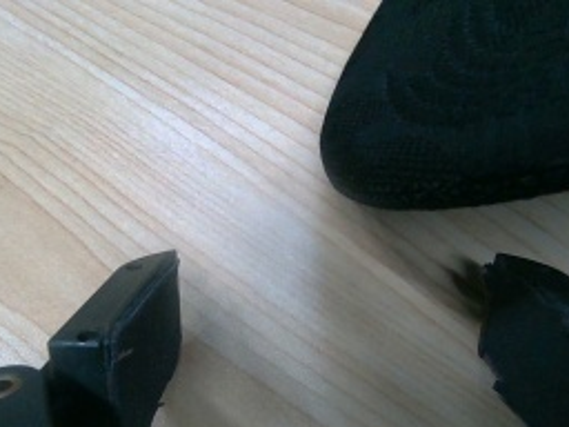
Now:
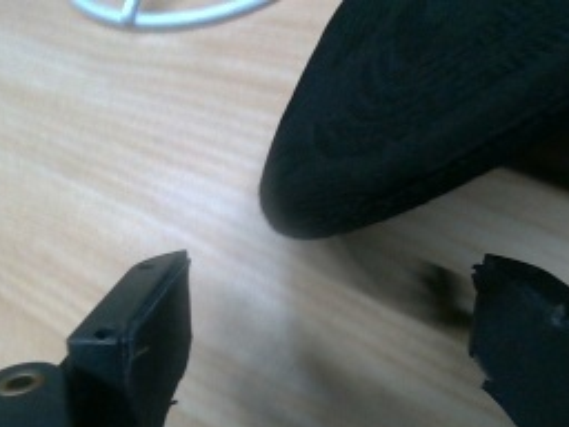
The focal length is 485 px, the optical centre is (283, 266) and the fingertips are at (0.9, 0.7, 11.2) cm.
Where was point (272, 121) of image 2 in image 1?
[334, 53]
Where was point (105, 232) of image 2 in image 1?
[134, 134]
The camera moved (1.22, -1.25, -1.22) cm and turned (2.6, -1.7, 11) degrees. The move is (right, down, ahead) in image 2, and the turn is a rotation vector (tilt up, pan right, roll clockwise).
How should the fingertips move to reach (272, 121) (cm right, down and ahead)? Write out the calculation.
Same point in image 1: (334, 53)
Lens distortion: small
Without the rotation = (334, 53) rotated by (-2.6, 1.7, -11) degrees = (309, 71)
Disparity in y = 71 - 121 = -50 px
Pixels from centre = 71 - 266 = -195 px
Depth = (focal length · move down - pixels from centre · move ahead) / disparity = (485 · (-1.25) - (-195) · (-1.22)) / (-50) = (-606.25 - 237.9) / (-50) = -844.15 / (-50) = 16.9 cm
Right of the camera = (x - centre x) · depth / focal length = (272 - 283) · 16.9 / 485 = -0.4 cm
Down from the camera = (y - centre y) · depth / focal length = (121 - 266) · 16.9 / 485 = -5.1 cm
From the fingertips = (right, down, depth) - fingertips = (-0.4, -5.1, 16.9) - (0.9, 0.7, 11.2) = (-1.3, -5.8, 5.7) cm
Would closing now pinch that exact spot? no
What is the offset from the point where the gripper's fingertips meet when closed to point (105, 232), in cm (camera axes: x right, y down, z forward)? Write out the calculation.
Same point in image 1: (134, 134)
Lens distortion: small
Without the rotation = (134, 134) rotated by (-2.6, 1.7, -11) degrees = (131, 187)
Disparity in y = 187 - 232 = -45 px
Pixels from centre = 187 - 266 = -79 px
Depth = (focal length · move down - pixels from centre · move ahead) / disparity = (485 · (-1.25) - (-79) · (-1.22)) / (-45) = (-606.25 - 96.38) / (-45) = -702.63 / (-45) = 15.6 cm
Right of the camera = (x - centre x) · depth / focal length = (105 - 283) · 15.6 / 485 = -5.7 cm
Down from the camera = (y - centre y) · depth / focal length = (232 - 266) · 15.6 / 485 = -1.1 cm
From the fingertips = (right, down, depth) - fingertips = (-5.7, -1.1, 15.6) - (0.9, 0.7, 11.2) = (-6.6, -1.8, 4.4) cm
Would closing now pinch that exact spot? no
